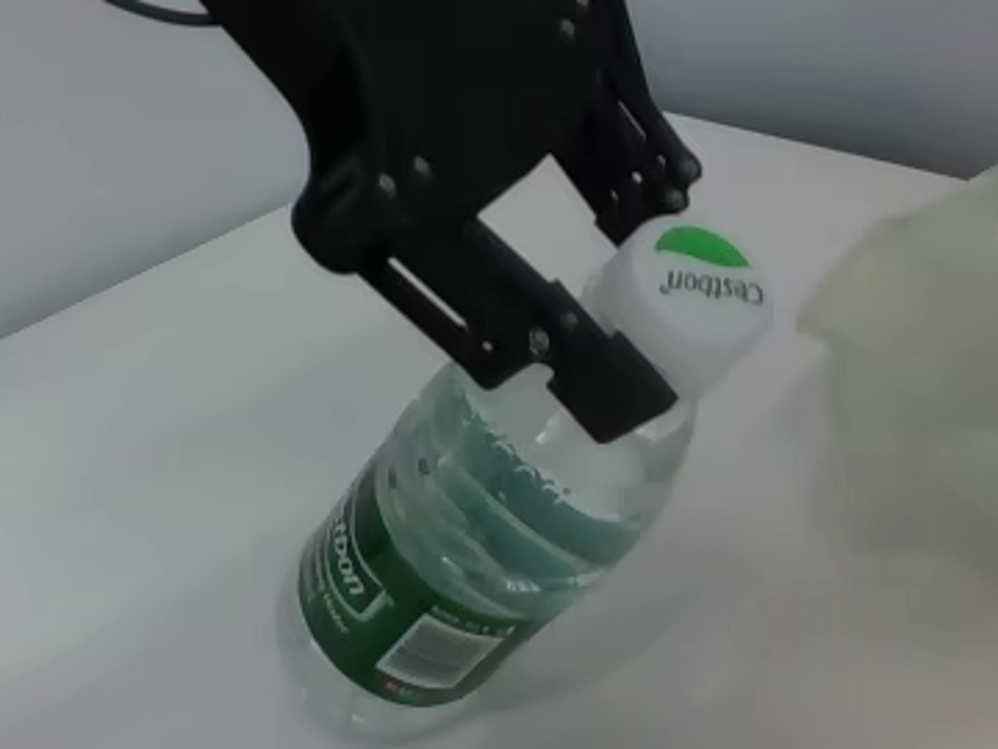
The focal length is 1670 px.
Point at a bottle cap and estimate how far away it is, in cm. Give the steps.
Position in the image: (680, 289)
Opposite edges: (626, 245), (745, 354)
Size in pixels = sqrt((745 - 626)**2 + (354 - 245)**2) = 161 px
Real size ~ 3.5 cm
Distance = focal length * real size / size in pixels = 1670 * 3.5 / 161 = 36.3 cm
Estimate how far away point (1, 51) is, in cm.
80.2
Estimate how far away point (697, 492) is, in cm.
50.8
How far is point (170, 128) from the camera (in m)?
0.847
